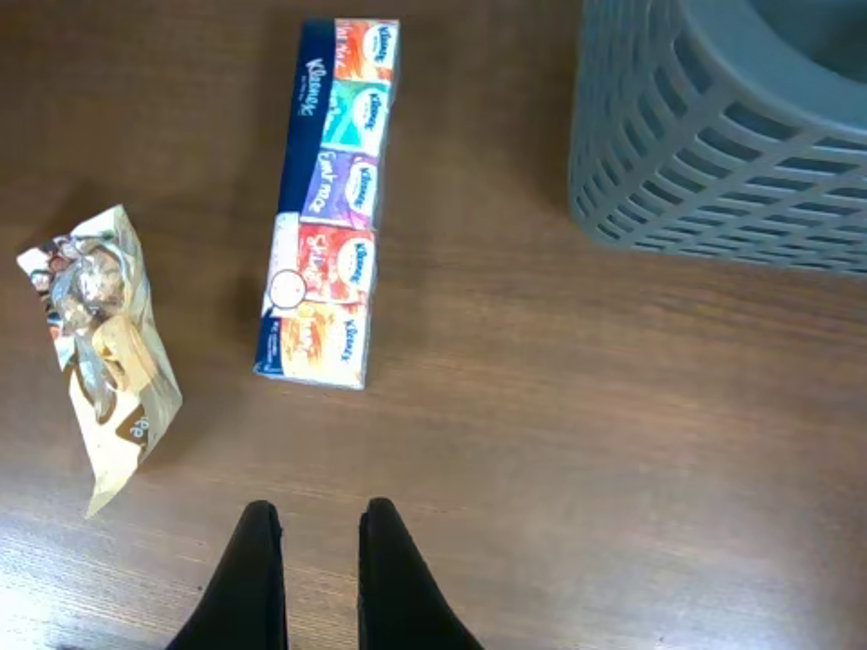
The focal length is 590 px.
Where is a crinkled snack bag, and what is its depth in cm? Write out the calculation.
Location: (105, 352)
Edges: (72, 231), (138, 466)
Span in pixels = √((138 − 72)² + (466 − 231)²) = 244 px
Physical span ≈ 17.9 cm
Depth = focal length × physical span ÷ span in pixels = 590 × 17.9 ÷ 244 = 43.3 cm
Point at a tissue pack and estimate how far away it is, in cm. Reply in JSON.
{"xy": [335, 199], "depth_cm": 41.0}
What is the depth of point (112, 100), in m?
0.496
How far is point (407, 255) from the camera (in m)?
0.461
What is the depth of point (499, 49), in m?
0.484
